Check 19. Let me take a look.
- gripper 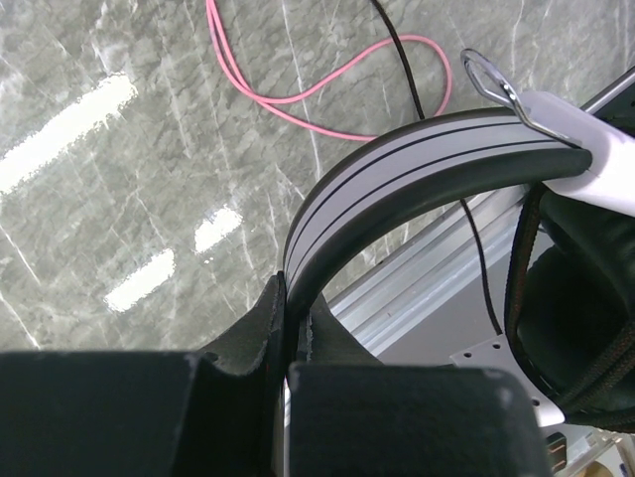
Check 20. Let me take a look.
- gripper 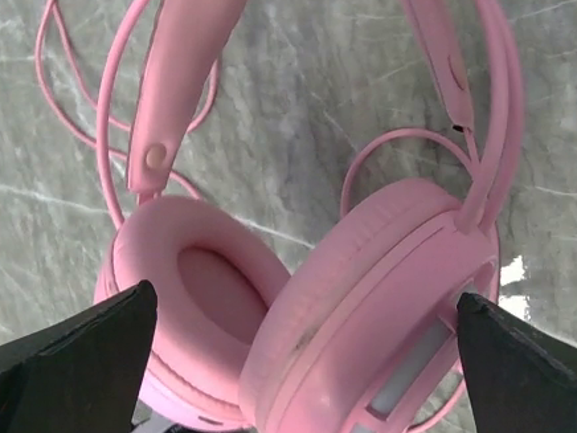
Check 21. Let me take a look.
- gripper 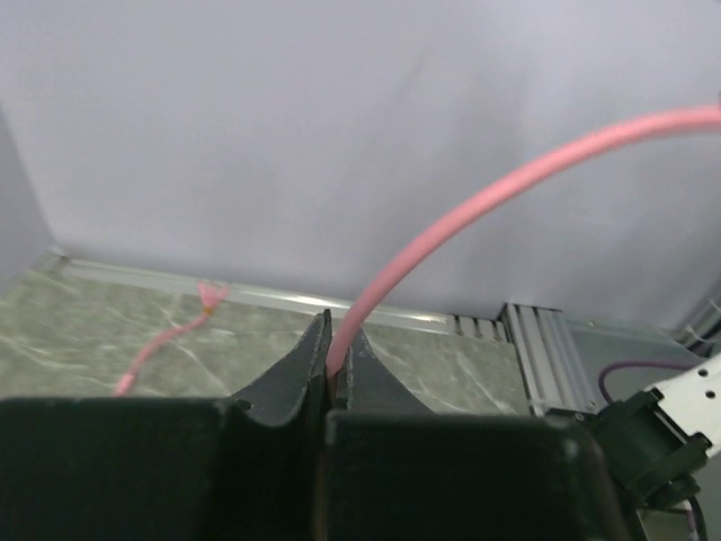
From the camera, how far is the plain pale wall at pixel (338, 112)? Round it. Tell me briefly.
52 centimeters, roughly.

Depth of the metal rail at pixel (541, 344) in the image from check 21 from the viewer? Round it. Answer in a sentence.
The camera is 64 centimeters from the metal rail at pixel (541, 344) in the image from check 21.

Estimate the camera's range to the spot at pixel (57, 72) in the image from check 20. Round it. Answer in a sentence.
It's about 44 centimeters away.

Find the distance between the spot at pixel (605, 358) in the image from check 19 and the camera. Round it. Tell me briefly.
Maybe 15 centimeters.

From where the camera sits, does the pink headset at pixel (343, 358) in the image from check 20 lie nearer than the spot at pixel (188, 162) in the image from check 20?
Yep

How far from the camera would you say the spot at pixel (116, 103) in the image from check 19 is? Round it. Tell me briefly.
Somewhere near 30 centimeters.

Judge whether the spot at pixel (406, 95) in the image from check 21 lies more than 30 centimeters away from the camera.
Yep

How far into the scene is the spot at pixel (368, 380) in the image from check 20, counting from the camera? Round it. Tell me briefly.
About 14 centimeters from the camera.

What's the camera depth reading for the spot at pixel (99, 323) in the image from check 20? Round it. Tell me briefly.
11 centimeters, roughly.

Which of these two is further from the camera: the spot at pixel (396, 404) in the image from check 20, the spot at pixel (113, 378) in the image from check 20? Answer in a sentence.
The spot at pixel (396, 404) in the image from check 20 sits farther back.

